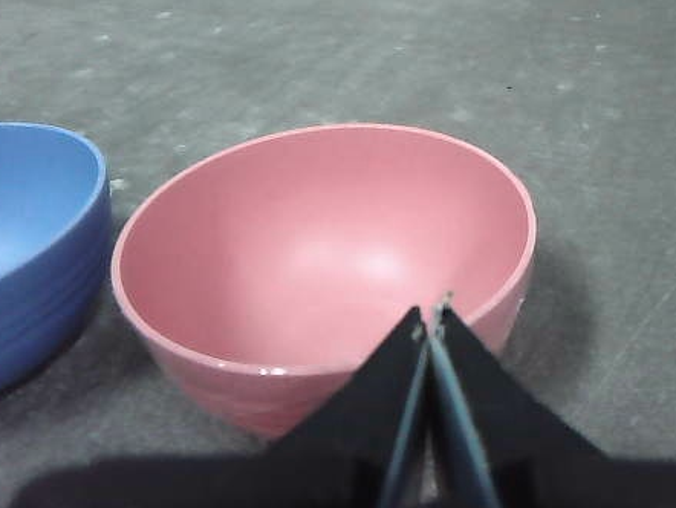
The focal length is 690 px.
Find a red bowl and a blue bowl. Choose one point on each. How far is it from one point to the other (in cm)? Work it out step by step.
Red bowl: at (273, 262), depth ≈ 31.1 cm
Blue bowl: at (22, 208), depth ≈ 33.5 cm
Difference across the image ≈ 12.8 cm
Depth difference = 33.5 - 31.1 = 2.4 cm
Distance = sqrt(difference across the image^2 + depth difference^2) = sqrt(12.8^2 + 2.4^2) = 13.0 cm
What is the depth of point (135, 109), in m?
0.50
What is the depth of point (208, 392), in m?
0.21
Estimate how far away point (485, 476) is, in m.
0.08
